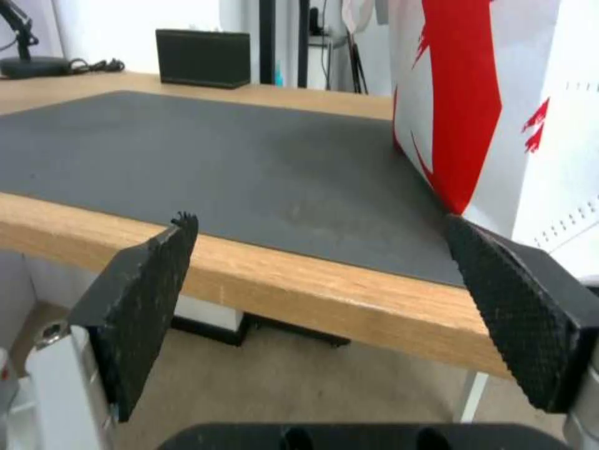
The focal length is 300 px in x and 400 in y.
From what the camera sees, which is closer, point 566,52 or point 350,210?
point 566,52

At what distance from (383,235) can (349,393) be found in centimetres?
98.5

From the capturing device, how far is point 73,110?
53.0cm

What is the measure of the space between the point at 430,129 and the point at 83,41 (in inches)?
43.54

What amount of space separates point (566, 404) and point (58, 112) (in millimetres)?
679

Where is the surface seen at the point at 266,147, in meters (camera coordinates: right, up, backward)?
(-0.047, 0.081, -0.411)

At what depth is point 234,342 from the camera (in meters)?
1.244

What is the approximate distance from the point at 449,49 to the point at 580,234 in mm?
124

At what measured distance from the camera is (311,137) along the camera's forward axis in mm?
449

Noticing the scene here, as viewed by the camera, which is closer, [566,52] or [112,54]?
[566,52]

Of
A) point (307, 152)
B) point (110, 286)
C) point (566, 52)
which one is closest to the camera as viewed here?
point (110, 286)

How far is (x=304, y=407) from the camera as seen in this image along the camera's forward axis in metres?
1.068

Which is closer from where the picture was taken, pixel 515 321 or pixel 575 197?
pixel 515 321

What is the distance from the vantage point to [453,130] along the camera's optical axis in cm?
22.2

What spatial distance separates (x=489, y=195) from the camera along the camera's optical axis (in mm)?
206

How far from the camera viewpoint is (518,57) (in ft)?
0.575

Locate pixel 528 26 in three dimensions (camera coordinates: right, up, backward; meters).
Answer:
(0.126, 0.084, -0.169)

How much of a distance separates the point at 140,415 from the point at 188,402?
0.515 feet

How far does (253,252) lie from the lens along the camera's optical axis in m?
0.228

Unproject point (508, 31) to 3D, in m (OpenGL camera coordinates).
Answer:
(0.119, 0.085, -0.174)

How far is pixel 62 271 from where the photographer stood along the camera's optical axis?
1.301m

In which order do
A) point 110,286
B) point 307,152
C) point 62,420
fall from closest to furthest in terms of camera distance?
point 62,420
point 110,286
point 307,152

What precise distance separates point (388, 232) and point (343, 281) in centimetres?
6.9
